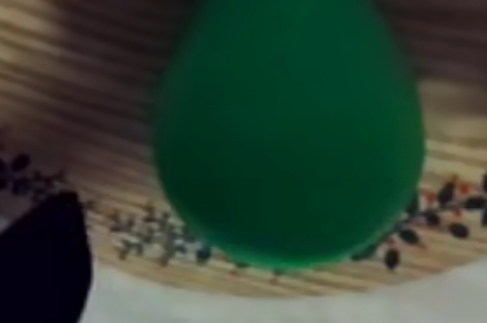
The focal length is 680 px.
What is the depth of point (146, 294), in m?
0.221
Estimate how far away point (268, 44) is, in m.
0.140
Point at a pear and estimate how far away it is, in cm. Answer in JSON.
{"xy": [291, 125], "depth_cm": 13.8}
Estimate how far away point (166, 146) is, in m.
0.146
